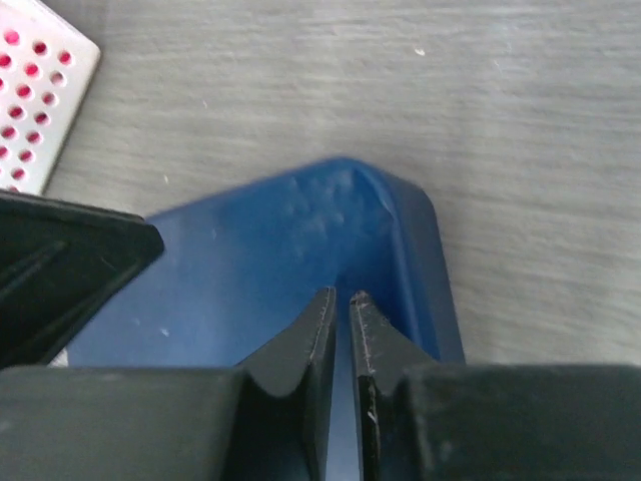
Q: does the spot at pixel [230, 253] exceed 4.8 inches in distance from the camera
Yes or no?
A: Yes.
Q: Is the spot at pixel [250, 290] out past 3 inches from the camera? Yes or no?
A: Yes.
Q: Now find how far the spot at pixel [270, 228] is from the spot at pixel [230, 253].
A: 0.9 inches.
Q: Need depth of the spot at pixel [455, 44] from the camera.
A: 7.8 inches.
